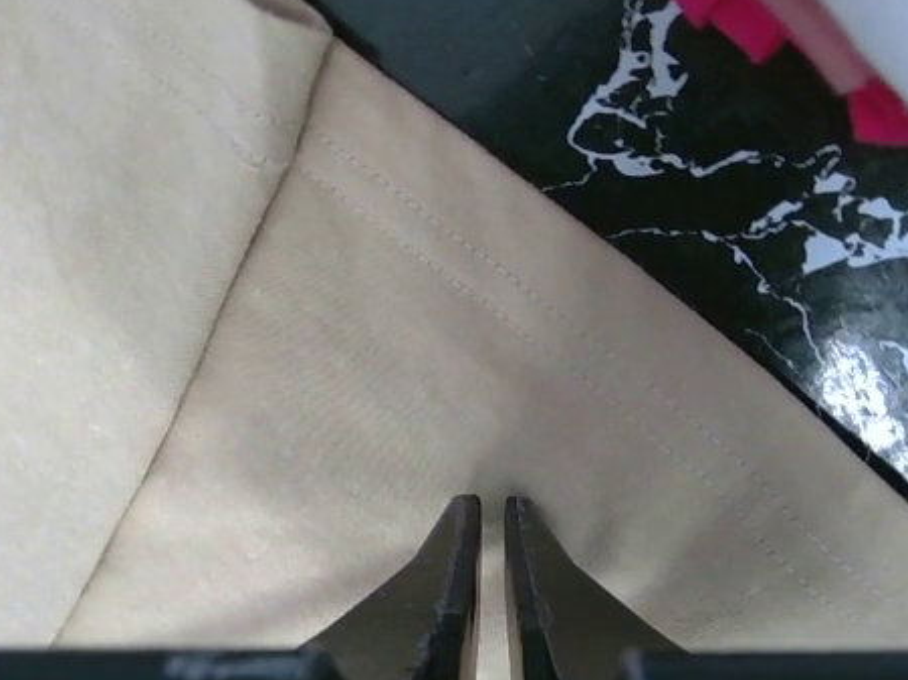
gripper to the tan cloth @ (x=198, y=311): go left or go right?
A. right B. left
B. left

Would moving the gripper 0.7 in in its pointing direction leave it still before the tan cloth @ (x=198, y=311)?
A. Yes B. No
A. Yes

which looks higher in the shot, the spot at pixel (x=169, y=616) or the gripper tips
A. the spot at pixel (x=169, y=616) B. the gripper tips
B. the gripper tips

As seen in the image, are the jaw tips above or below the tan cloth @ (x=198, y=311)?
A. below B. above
A. below

